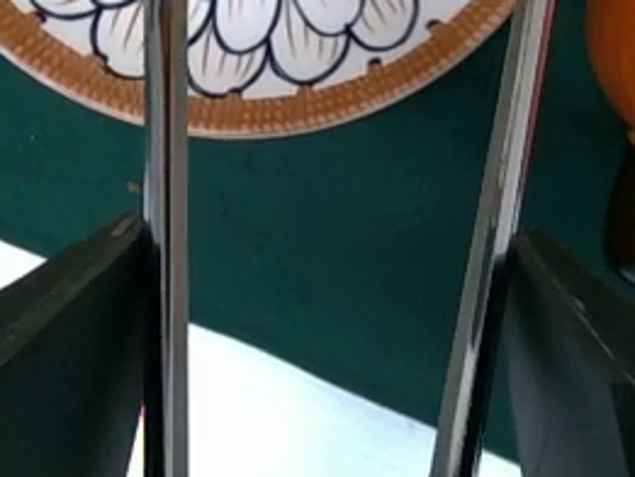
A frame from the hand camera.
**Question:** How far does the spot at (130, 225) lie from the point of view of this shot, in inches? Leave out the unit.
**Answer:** 5.6

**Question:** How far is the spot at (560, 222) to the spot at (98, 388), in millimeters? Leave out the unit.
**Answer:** 220

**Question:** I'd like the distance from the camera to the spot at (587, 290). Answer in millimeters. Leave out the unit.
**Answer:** 110

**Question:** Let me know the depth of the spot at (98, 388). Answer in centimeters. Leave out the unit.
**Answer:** 11.9

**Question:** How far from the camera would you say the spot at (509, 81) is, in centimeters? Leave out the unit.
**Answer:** 29.4

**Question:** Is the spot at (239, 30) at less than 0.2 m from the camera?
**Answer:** Nope.

